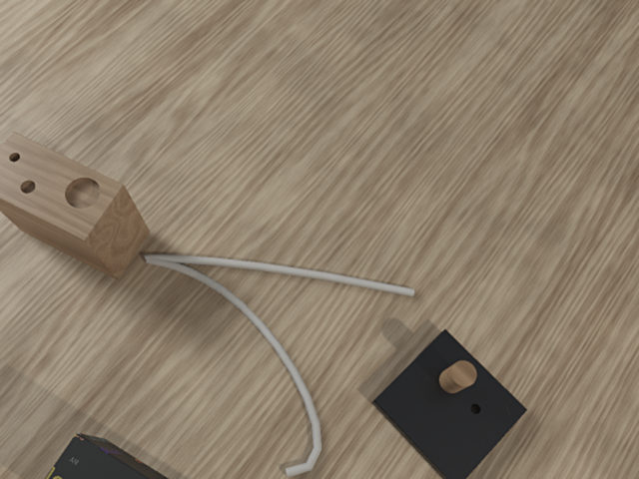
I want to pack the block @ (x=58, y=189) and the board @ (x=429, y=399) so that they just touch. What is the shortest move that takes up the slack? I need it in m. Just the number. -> 0.19
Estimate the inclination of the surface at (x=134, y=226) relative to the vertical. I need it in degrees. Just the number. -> 0
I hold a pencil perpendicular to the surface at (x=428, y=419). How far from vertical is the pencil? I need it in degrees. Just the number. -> 0
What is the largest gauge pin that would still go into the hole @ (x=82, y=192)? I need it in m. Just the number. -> 0.02
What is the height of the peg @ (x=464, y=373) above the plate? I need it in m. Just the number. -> 0.03
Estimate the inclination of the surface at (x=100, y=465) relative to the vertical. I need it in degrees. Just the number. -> 90
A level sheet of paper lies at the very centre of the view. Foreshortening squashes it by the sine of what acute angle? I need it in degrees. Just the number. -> 68
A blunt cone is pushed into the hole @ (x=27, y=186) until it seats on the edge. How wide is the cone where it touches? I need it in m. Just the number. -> 0.01
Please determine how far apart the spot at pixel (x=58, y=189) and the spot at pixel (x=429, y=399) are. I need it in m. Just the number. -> 0.27
